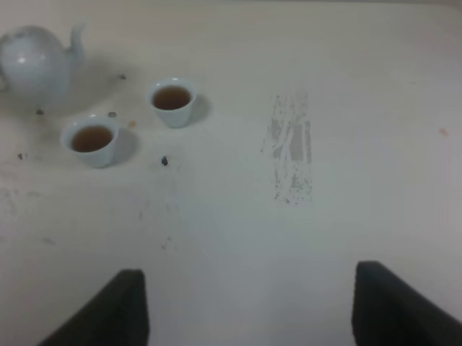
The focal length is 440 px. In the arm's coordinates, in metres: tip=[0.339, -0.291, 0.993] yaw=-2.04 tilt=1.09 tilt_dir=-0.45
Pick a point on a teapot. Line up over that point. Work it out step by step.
Teapot: pixel (36, 62)
Going straight down, the gripper lands: below the picture
Gap right in the picture ~ -0.186 m
Gap up in the picture ~ 0.303 m
Picture right, in the arm's axes = (cos(yaw), sin(yaw)) = (cos(-2.04), sin(-2.04)) = (-0.452, -0.892)
Picture up, in the arm's axes = (-sin(yaw), cos(yaw)) = (0.892, -0.452)
Move = gap right * picture right + gap up * picture up = -0.186 * (-0.452, -0.892) + 0.303 * (0.892, -0.452) = (0.354, 0.029) m
New position = tip + move = (0.339, -0.291) + (0.354, 0.029) = (0.693, -0.262) m
Length of the move = sqrt(0.354**2 + 0.029**2) = 0.355 m
Lined up already (within 0.02 m)? 0.355 >= 0.02, so no
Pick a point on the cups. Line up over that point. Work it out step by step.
Cups: pixel (90, 140)
Going straight down, the gripper lands: below the picture
Gap right in the picture ~ -0.151 m
Gap up in the picture ~ 0.280 m
Picture right, in the arm's axes = (cos(yaw), sin(yaw)) = (cos(-2.04), sin(-2.04)) = (-0.452, -0.892)
Picture up, in the arm's axes = (-sin(yaw), cos(yaw)) = (0.892, -0.452)
Move = gap right * picture right + gap up * picture up = -0.151 * (-0.452, -0.892) + 0.280 * (0.892, -0.452) = (0.318, 0.008) m
New position = tip + move = (0.339, -0.291) + (0.318, 0.008) = (0.657, -0.283) m
Length of the move = sqrt(0.318**2 + 0.008**2) = 0.318 m
Lined up already (within 0.02 m)? 0.318 >= 0.02, so no
